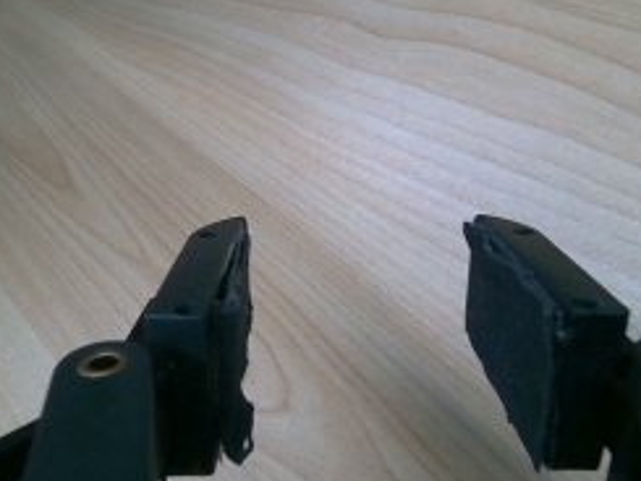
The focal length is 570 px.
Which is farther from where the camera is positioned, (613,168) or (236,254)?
(613,168)

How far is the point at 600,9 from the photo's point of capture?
0.170 meters

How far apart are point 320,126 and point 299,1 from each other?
6.5 cm

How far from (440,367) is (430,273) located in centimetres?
2.5

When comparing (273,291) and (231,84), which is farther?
(231,84)

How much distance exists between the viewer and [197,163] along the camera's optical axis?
18.9 centimetres

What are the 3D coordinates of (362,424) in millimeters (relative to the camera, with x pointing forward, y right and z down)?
(134, 10, 43)

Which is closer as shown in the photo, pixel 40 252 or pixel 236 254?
pixel 236 254

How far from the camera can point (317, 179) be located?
172mm

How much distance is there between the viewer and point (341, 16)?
203mm

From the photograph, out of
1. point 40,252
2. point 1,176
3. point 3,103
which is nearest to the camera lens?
point 40,252

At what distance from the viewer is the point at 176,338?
70mm

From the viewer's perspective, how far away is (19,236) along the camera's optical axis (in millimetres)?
198

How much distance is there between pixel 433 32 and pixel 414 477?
5.34 inches

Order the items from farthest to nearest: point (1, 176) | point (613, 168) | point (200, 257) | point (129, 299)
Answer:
point (1, 176), point (129, 299), point (613, 168), point (200, 257)

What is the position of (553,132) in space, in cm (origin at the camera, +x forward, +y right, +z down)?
(15.6, 6.4, -3.0)

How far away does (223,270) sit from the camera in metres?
0.084

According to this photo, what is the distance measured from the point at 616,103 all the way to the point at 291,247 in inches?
3.84

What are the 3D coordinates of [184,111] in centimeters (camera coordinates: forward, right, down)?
(20.4, -4.9, -4.7)

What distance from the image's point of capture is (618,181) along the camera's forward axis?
14.4cm

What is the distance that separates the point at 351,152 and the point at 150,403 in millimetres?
123

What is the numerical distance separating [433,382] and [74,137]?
0.163m

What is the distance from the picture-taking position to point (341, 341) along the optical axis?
14.5 cm
